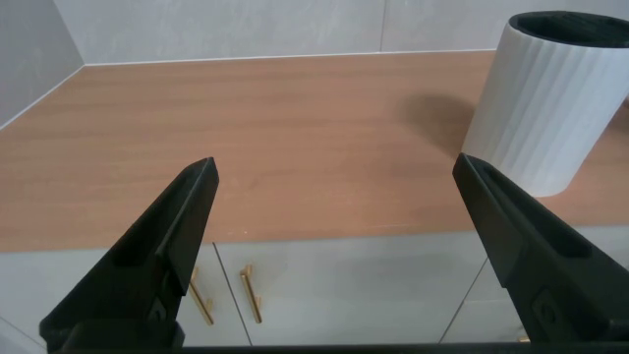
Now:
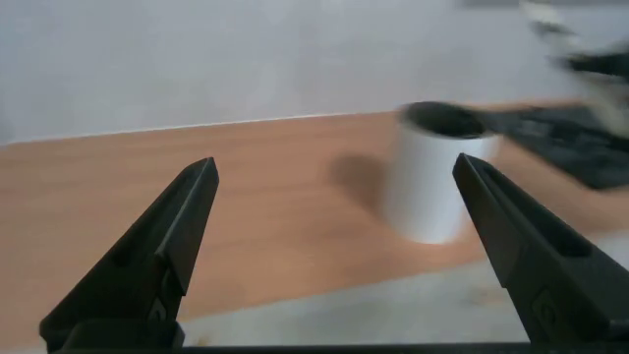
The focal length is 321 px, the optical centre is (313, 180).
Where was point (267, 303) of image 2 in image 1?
[320, 237]
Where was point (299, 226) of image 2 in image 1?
[362, 162]
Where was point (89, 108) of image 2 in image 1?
[156, 34]
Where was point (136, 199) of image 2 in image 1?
[192, 122]
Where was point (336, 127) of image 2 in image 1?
[412, 65]
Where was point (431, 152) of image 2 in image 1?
[551, 68]
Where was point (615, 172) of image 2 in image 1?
out of view
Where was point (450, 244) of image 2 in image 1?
[551, 199]
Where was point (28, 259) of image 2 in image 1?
[89, 167]
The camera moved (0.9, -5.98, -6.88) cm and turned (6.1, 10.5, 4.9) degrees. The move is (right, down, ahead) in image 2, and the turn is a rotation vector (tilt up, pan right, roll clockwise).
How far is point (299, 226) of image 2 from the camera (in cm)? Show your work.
Same point in image 1: (362, 162)
Lens distortion: small
Corrected for the turn = (362, 162) rotated by (-6.1, -10.5, -4.9) degrees = (303, 195)
Parallax in y = 195 - 226 = -31 px
Pixels from centre = 195 - 180 = 15 px
Depth = (focal length · move down - pixels from centre · move ahead) / parallax = (321 · (-5.98) - 15 · (-6.88)) / (-31) = (-1919.58 - (-103.2)) / (-31) = -1816.38 / (-31) = 58.6 cm
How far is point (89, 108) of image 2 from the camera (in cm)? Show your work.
Same point in image 1: (156, 34)
Lens distortion: small
Corrected for the turn = (156, 34) rotated by (-6.1, -10.5, -4.9) degrees = (72, 76)
Parallax in y = 76 - 108 = -32 px
Pixels from centre = 76 - 180 = -104 px
Depth = (focal length · move down - pixels from centre · move ahead) / parallax = (321 · (-5.98) - (-104) · (-6.88)) / (-32) = (-1919.58 - 715.52) / (-32) = -2635.1 / (-32) = 82.3 cm
